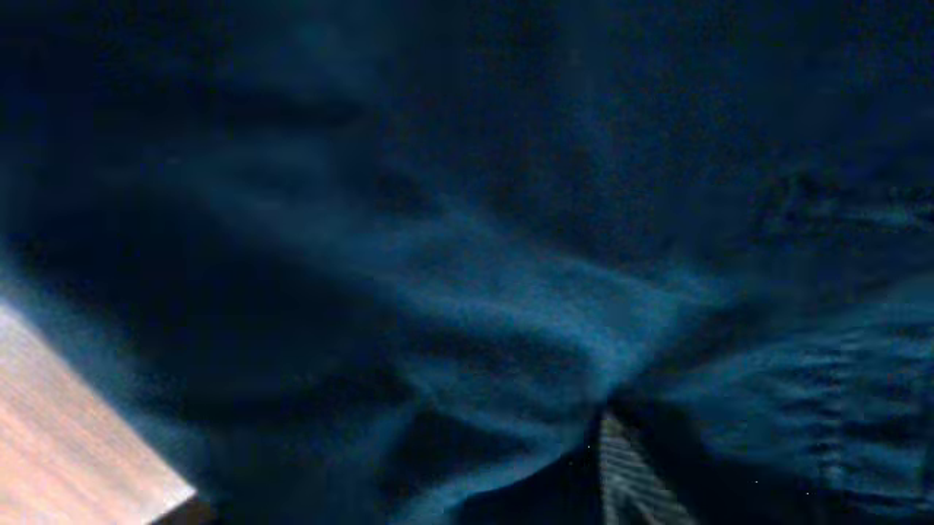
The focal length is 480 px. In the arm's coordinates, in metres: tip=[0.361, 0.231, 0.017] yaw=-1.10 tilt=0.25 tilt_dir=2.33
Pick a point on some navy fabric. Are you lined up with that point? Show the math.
Navy fabric: at (403, 226)
Spot straight below the gripper: (476, 396)
Gap right in the picture ≈ -0.018 m
Gap up in the picture ≈ 0.035 m
Picture right, in the arm's axes = (cos(yaw), sin(yaw)) = (cos(-1.10), sin(-1.10)) = (0.454, -0.891)
Picture up, in the arm's axes = (-sin(yaw), cos(yaw)) = (0.891, 0.454)
Move = gap right · picture right + gap up · picture up = -0.018 · (0.454, -0.891) + 0.035 · (0.891, 0.454) = (0.023, 0.032) m
Target = tip + move = (0.361, 0.231) + (0.023, 0.032) = (0.384, 0.263) m
Length of the move = √(0.023² + 0.032²) = 0.039 m
Lined up (within 0.02 m)? 0.039 ≥ 0.02, so no
